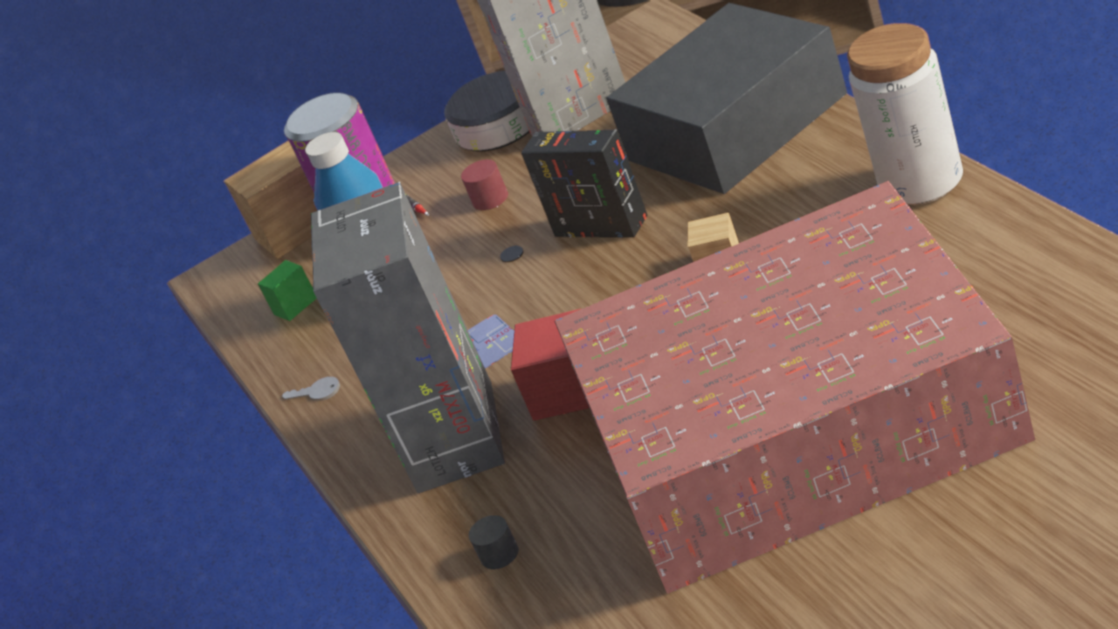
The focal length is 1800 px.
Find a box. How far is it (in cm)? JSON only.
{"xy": [728, 96], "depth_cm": 142.6}
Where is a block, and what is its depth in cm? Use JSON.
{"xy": [287, 290], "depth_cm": 149.3}
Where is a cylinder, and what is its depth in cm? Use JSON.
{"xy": [484, 184], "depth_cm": 152.3}
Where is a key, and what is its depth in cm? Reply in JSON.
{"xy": [316, 390], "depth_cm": 140.8}
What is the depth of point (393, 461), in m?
1.31
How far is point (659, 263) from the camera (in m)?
1.40
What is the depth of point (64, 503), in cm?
294.3
